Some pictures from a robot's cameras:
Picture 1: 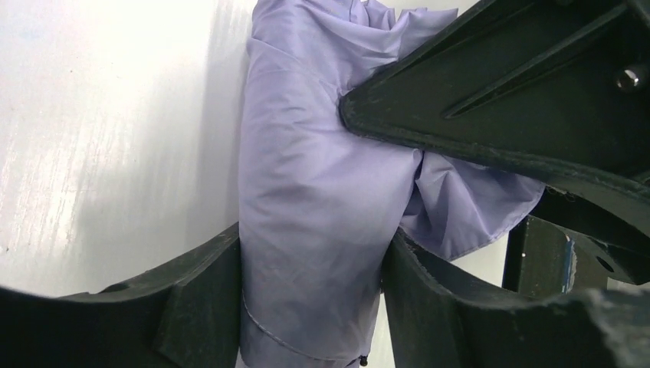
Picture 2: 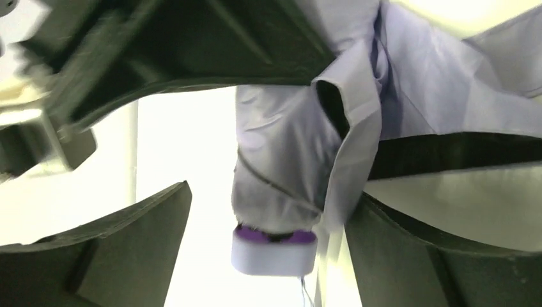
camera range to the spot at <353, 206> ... 125 mm
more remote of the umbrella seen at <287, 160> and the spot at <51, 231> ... the spot at <51, 231>
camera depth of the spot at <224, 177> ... 298 mm
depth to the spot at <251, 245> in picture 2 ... 147 mm
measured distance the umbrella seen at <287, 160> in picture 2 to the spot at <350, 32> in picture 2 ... 68 mm
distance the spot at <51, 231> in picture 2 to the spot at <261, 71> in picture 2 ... 687 mm
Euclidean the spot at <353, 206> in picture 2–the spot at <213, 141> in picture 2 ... 225 mm
